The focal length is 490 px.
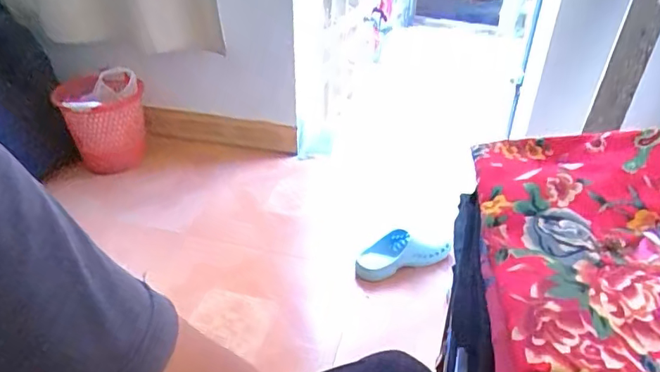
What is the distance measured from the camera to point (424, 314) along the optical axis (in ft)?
3.932

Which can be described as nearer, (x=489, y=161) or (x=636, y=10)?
(x=489, y=161)

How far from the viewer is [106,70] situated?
1603mm

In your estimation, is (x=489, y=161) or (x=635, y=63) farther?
(x=635, y=63)

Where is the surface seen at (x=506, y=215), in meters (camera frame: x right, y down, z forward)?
(0.166, 0.028, 0.463)

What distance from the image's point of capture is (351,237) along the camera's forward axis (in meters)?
1.318

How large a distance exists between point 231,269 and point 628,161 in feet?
3.227

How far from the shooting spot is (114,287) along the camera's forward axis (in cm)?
27.9

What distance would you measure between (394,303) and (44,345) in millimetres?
1042

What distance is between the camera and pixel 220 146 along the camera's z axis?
68.76 inches

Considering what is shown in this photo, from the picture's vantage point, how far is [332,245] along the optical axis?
131.0 centimetres

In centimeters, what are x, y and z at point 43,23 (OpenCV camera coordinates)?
(-95.7, -54.3, 164.8)

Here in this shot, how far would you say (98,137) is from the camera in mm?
1617

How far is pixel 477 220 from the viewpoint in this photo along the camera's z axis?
1.590 ft

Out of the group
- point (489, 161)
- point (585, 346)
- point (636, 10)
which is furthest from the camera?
point (636, 10)

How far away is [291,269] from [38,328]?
98.3 cm

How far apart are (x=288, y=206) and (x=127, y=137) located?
636 millimetres

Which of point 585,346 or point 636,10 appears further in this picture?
point 636,10

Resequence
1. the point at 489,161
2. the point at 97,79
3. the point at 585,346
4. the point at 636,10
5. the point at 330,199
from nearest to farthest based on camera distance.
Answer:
the point at 585,346, the point at 489,161, the point at 636,10, the point at 330,199, the point at 97,79

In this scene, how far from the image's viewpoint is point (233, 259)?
1.303 m

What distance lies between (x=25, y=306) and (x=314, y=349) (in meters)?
0.972

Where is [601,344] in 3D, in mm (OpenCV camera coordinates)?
(180, 105, 325)

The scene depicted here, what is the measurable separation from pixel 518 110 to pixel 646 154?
161.6 cm
